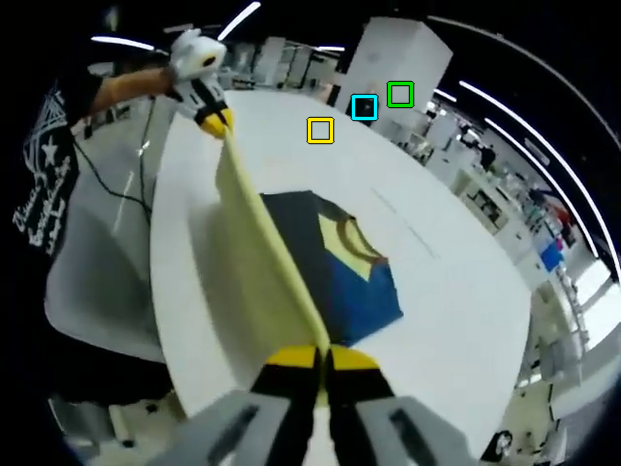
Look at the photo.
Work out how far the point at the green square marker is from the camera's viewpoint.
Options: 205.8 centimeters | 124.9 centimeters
205.8 centimeters
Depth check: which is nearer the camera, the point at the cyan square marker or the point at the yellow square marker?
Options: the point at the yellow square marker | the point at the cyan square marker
the point at the yellow square marker
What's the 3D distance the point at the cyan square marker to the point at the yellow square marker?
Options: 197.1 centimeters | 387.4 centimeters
197.1 centimeters
